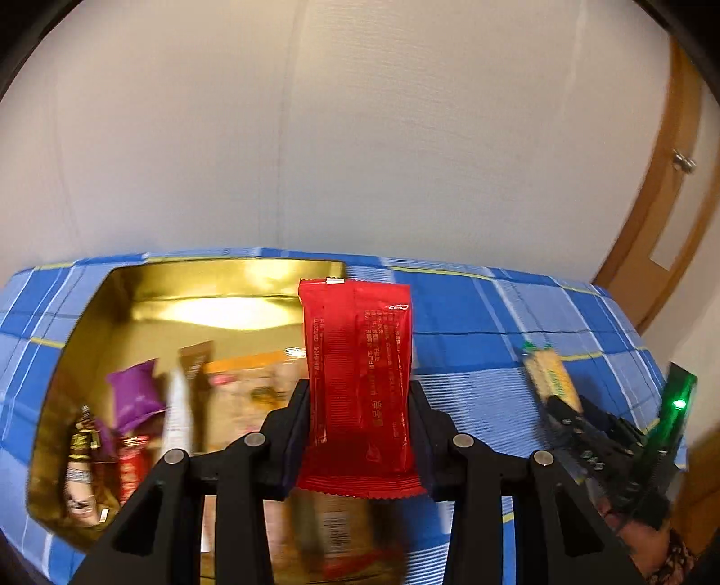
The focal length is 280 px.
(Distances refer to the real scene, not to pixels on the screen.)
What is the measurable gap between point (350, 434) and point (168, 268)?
26.5 cm

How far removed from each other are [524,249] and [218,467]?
55.6cm

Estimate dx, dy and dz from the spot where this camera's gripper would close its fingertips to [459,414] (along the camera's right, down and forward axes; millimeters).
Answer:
(93, 57, 98)

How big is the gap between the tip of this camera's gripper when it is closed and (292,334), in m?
0.149

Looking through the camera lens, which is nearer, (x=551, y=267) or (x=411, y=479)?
(x=411, y=479)

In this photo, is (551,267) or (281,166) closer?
(281,166)

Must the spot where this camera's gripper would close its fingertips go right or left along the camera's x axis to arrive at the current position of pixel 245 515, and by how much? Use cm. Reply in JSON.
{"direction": "left", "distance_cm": 2.5}

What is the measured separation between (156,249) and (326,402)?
1.377 ft

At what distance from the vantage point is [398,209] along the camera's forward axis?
37.6cm

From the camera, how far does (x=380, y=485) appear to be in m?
0.088

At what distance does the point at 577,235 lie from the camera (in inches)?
17.19

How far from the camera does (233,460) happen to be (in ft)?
0.210

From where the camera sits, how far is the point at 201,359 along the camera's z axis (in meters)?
0.204

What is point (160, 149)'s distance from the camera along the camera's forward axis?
0.812 feet

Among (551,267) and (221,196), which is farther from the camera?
(551,267)

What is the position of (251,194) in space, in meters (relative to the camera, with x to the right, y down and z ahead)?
(-0.143, -0.160, 0.329)

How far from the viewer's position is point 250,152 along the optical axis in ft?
0.945

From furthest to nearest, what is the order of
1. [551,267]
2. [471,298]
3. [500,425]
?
1. [551,267]
2. [471,298]
3. [500,425]

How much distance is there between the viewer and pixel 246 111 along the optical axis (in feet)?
0.812

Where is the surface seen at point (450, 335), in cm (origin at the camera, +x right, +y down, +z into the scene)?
(10.3, 2.5, 29.7)

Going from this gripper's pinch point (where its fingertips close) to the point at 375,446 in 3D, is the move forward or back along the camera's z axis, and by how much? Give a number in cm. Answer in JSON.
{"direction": "back", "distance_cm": 3.5}

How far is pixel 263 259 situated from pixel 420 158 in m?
0.243

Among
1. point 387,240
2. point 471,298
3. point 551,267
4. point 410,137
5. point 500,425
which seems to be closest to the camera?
point 500,425

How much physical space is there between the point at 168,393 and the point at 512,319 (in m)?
0.406

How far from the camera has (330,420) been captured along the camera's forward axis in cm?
10.0

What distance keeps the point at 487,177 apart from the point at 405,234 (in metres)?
0.161

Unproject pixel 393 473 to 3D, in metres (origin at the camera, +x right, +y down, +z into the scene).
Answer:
(0.014, 0.060, 0.091)
